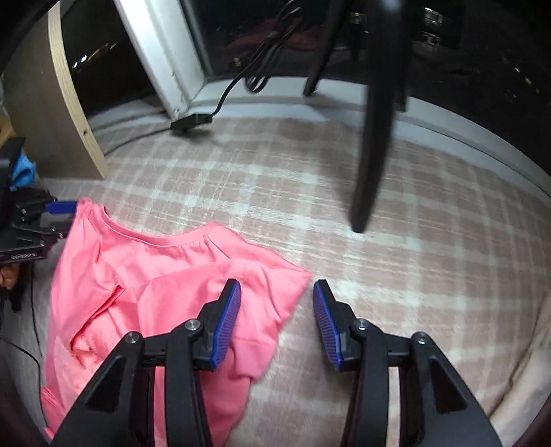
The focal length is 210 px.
which is nearer, the spot at x=230, y=335 or the spot at x=196, y=160
Reply in plain English.

The spot at x=230, y=335 is nearer the lens.

What depth would a depth sensor at the camera report for the spot at x=449, y=217? Reply in plain English.

The camera is 0.134 metres from the spot at x=449, y=217.

For my depth test, please say which of the spot at x=104, y=188 and the spot at x=263, y=305 is the farther object. Reply in plain English.

The farther one is the spot at x=104, y=188.

